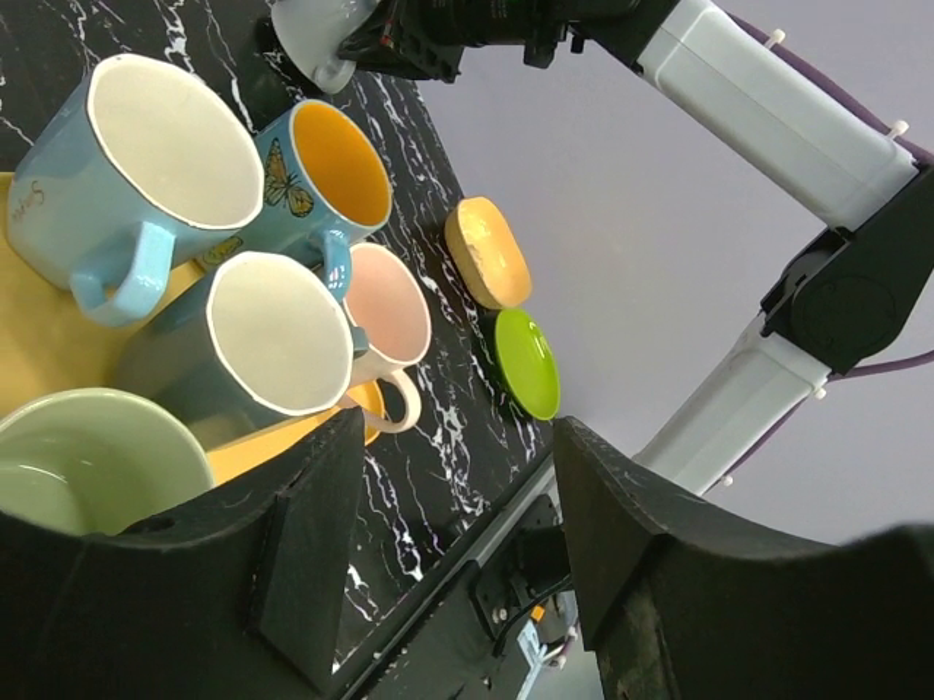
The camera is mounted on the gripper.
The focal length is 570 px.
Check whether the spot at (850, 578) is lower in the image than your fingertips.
yes
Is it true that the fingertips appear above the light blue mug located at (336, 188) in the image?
no
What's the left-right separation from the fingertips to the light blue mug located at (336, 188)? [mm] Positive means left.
88
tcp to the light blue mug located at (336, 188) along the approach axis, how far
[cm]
24.8
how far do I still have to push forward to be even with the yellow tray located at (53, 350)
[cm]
10.1
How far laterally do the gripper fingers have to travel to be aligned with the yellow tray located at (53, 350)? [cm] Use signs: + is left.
20.7
